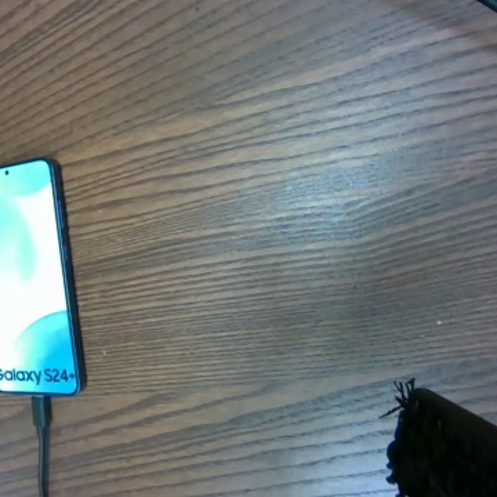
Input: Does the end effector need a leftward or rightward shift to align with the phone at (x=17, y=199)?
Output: Left.
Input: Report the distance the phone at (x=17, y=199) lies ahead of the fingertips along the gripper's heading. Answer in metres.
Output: 0.212 metres.
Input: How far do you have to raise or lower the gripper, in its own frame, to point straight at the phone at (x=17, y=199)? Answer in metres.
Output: 0.024 metres down.
